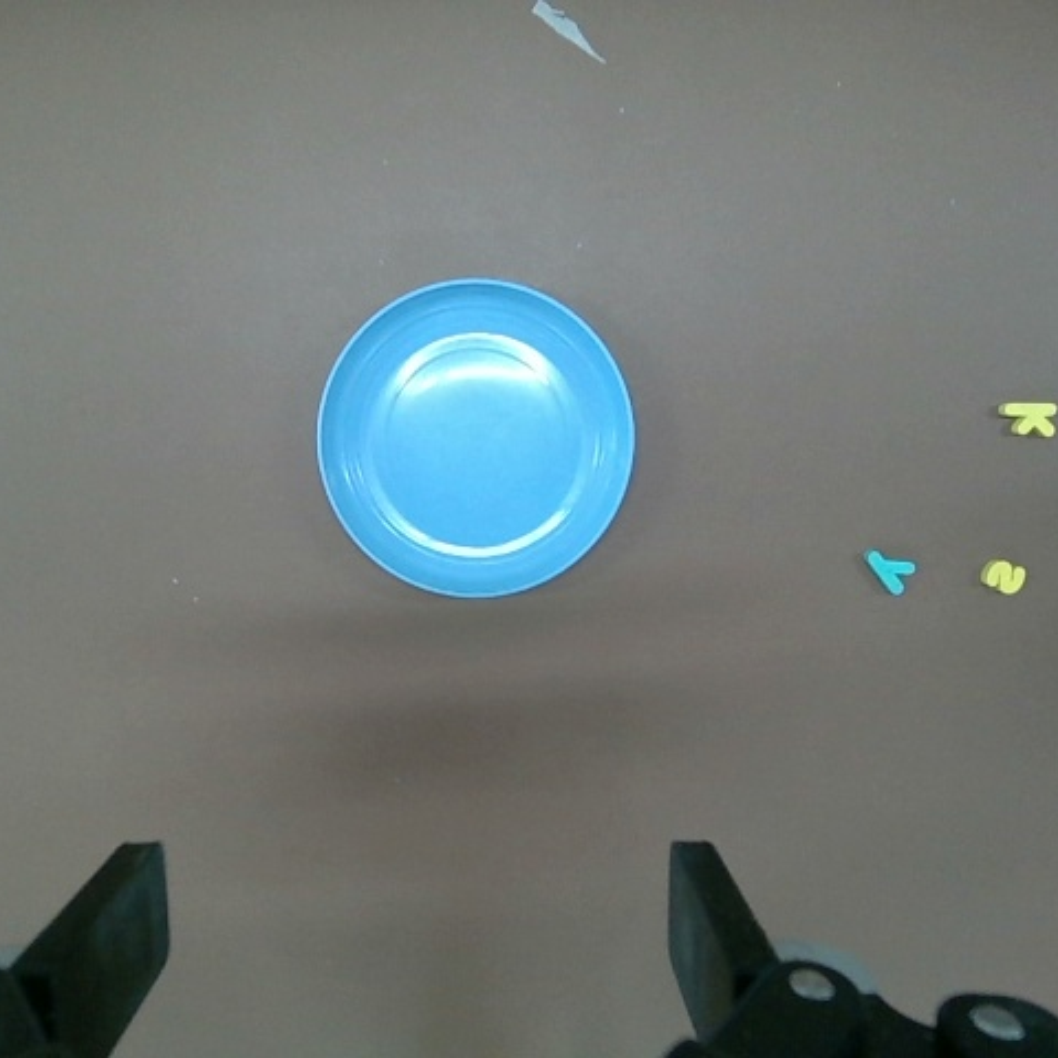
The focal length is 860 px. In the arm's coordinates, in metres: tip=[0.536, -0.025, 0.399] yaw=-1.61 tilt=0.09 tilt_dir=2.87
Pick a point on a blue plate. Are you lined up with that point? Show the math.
Blue plate: pixel (474, 406)
Where the gripper would land: (470, 528)
Offset right in the picture: about 0.005 m
Offset up in the picture: about 0.078 m
Picture right, in the arm's axes = (cos(yaw), sin(yaw)) = (cos(-1.61), sin(-1.61)) = (-0.039, -0.999)
Picture up, in the arm's axes = (-sin(yaw), cos(yaw)) = (0.999, -0.039)
Move = offset right * picture right + offset up * picture up = 0.005 * (-0.039, -0.999) + 0.078 * (0.999, -0.039) = (0.078, -0.008) m
Target = tip + move = (0.536, -0.025) + (0.078, -0.008) = (0.614, -0.033) m
Distance to move = sqrt(0.078^2 + (-0.008)^2) = 0.078 m
Lined up (within 0.02 m)? 0.078 >= 0.02, so no
